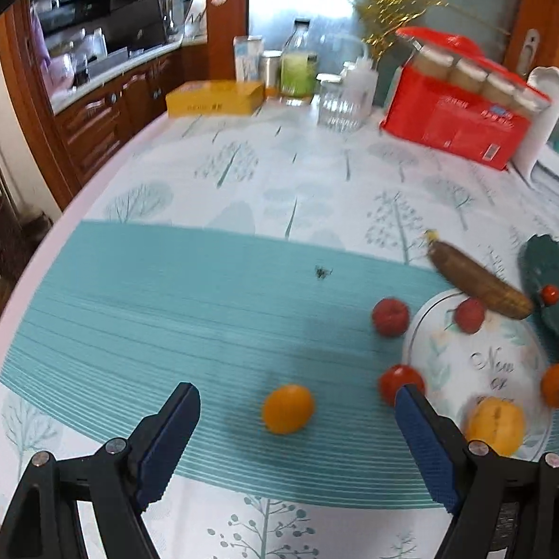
### 55 mm: is the bigger yellow-orange fruit @ (289, 407) wider than that?
no

### what is distance of the bigger yellow-orange fruit @ (289, 407) to the camera
180 mm

### depth of the yellow box
425 mm

